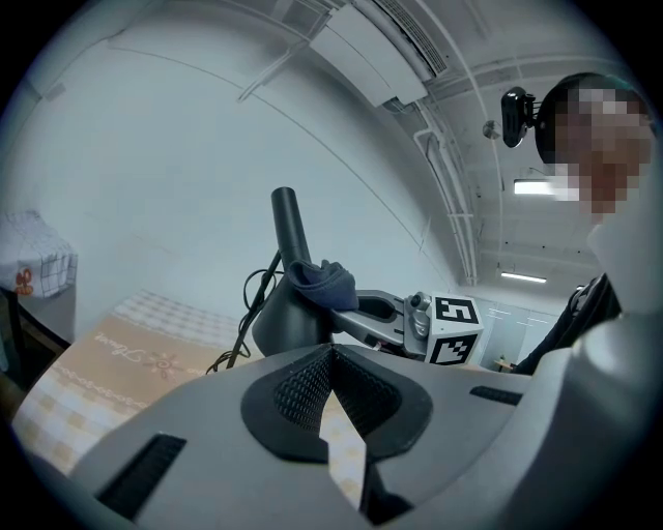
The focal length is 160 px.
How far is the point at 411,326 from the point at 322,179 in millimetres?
1235

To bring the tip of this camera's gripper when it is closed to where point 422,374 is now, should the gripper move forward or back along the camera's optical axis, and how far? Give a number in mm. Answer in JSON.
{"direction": "back", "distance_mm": 49}

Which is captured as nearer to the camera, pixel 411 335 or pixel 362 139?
pixel 411 335

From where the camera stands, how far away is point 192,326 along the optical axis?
52.1 centimetres

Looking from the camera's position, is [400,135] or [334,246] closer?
[334,246]

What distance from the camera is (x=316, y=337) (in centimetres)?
18.4

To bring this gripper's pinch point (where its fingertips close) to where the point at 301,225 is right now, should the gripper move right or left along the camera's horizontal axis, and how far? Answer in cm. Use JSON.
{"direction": "left", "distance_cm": 5.5}

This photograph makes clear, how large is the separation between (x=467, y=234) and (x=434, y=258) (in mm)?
742

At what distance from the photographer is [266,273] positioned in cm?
24.4

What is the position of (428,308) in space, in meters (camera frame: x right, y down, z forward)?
(0.130, 0.057, 0.184)

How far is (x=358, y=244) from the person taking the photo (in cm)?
143.6

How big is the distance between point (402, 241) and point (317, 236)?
1.259 meters

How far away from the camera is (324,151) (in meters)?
1.119

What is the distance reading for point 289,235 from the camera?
23.4 centimetres

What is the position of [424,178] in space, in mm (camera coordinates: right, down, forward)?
(1576, -1469, 2195)

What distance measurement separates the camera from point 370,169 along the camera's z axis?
1437 mm

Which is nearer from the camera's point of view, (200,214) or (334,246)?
(200,214)

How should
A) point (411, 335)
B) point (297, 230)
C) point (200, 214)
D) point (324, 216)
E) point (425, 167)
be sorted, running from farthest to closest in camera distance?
point (425, 167) → point (324, 216) → point (200, 214) → point (297, 230) → point (411, 335)

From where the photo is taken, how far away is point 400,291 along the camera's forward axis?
6.500ft

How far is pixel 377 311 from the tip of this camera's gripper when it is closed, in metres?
0.145

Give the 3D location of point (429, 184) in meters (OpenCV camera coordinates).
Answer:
(1.753, -1.439, 2.315)

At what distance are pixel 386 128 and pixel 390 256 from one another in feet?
5.470

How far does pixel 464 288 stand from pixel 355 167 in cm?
525.2

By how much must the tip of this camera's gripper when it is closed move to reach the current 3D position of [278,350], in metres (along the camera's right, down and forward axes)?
(-0.070, 0.048, 0.060)

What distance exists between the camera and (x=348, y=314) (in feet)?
0.637

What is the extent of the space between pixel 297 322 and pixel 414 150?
266.2 centimetres

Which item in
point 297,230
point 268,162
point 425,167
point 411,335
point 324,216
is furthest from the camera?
point 425,167
